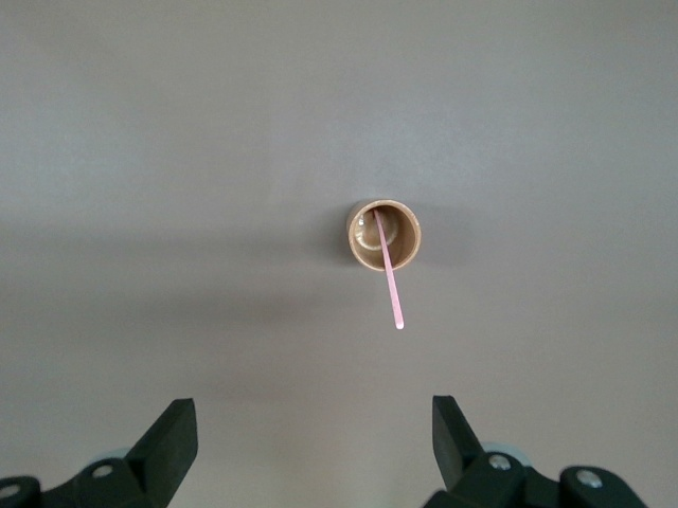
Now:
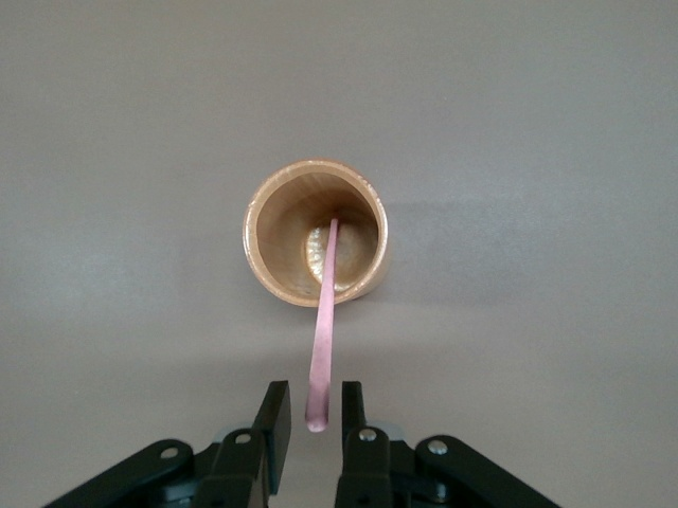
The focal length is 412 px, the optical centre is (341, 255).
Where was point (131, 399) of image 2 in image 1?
[235, 297]
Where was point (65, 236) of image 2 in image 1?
[190, 189]
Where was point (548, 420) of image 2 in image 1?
[471, 325]
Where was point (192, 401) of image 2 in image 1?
[275, 301]
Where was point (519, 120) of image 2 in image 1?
[490, 161]
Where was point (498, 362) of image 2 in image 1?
[452, 294]
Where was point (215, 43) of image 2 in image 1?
[308, 70]
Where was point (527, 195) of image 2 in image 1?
[485, 206]
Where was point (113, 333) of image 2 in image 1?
[224, 256]
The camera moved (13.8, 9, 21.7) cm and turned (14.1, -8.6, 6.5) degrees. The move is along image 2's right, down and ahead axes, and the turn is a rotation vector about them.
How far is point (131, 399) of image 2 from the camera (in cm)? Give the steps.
Match in image 1: (235, 297)
Lens distortion: small
Corrected for the turn = (235, 297) rotated by (-14.1, 8.6, -6.5) degrees = (306, 411)
Shift in x = 306 - 131 = 175 px
Pixels from centre = 306 - 341 = -35 px
Depth = (focal length × move right - pixels from centre × move ahead) / shift = (412 × 13.8 - (-35) × 21.7) / 175 = (5685.6 - (-759.5)) / 175 = 6445.1 / 175 = 36.8 cm
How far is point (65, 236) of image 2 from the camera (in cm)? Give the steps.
Match in image 1: (190, 189)
Lens distortion: small
Corrected for the turn = (190, 189) rotated by (-14.1, 8.6, -6.5) degrees = (257, 305)
Shift in x = 257 - 65 = 192 px
Pixels from centre = 257 - 341 = -84 px
Depth = (focal length × move right - pixels from centre × move ahead) / shift = (412 × 13.8 - (-84) × 21.7) / 192 = (5685.6 - (-1822.8)) / 192 = 7508.4 / 192 = 39.1 cm
